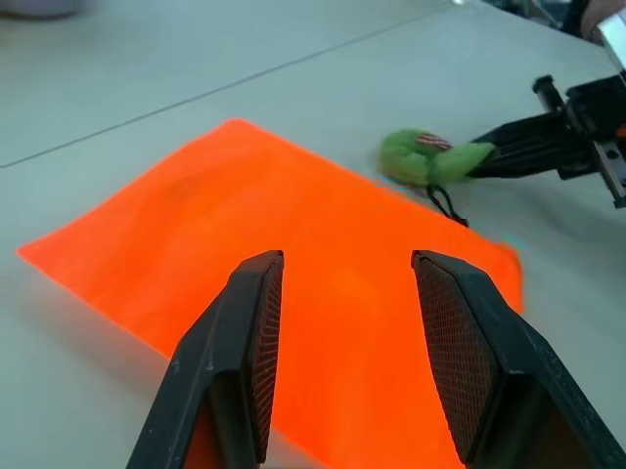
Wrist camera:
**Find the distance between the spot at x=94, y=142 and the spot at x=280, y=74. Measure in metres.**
That's roughly 0.176 metres.

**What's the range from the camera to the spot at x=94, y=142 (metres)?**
It's roughly 0.248 metres from the lens.

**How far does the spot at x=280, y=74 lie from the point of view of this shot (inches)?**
It's about 13.9 inches away.

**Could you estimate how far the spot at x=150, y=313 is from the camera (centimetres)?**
It's about 16.1 centimetres away.

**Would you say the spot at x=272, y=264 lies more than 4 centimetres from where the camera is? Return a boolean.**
true

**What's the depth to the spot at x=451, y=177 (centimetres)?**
Around 25.7 centimetres.

